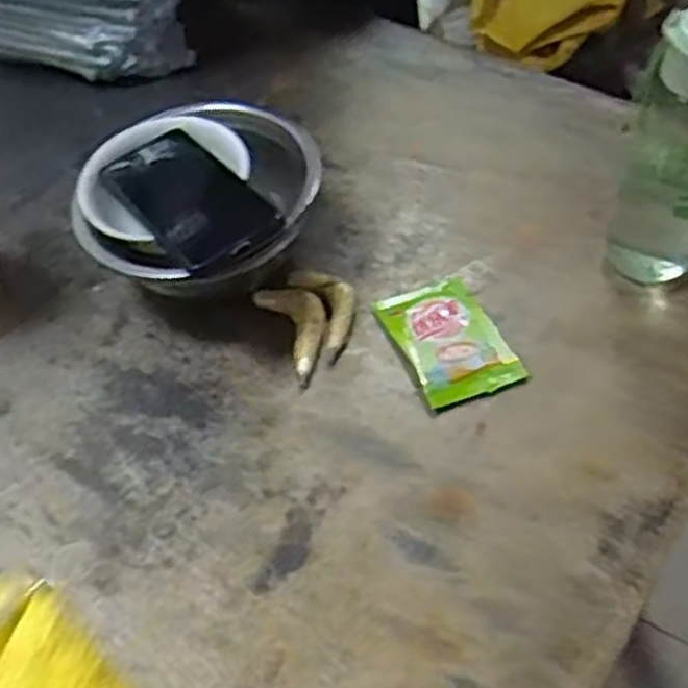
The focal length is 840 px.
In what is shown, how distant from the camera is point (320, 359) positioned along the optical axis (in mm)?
634

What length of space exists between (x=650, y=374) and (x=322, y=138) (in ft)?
1.236

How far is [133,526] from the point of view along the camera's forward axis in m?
0.554

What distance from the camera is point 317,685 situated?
480 mm

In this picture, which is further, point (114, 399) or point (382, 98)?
point (382, 98)

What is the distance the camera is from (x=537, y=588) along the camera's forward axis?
1.693 ft

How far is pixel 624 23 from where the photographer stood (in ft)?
5.763

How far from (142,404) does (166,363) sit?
3.9 centimetres

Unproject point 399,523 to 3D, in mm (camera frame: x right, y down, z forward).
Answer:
(37, 119, 546)

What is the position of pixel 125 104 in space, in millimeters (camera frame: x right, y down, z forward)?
(-213, -232, 849)

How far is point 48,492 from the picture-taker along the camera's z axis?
1.882 feet

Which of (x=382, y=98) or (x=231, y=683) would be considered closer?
(x=231, y=683)

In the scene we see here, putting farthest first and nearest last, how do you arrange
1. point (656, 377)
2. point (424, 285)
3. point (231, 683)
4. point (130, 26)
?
point (130, 26) > point (424, 285) > point (656, 377) > point (231, 683)

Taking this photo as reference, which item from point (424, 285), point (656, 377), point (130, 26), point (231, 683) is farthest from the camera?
point (130, 26)

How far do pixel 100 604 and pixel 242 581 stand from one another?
9.0 centimetres

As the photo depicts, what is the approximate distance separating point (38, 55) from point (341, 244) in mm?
395

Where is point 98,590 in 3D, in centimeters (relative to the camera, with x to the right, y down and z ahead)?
(-15.6, 15.7, 52.5)

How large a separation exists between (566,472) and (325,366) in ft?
0.628

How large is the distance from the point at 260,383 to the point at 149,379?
83mm

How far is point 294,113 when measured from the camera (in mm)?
841

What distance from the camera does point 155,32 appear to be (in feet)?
2.790

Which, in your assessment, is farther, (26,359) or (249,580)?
(26,359)

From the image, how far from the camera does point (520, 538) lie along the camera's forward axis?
1.777 ft
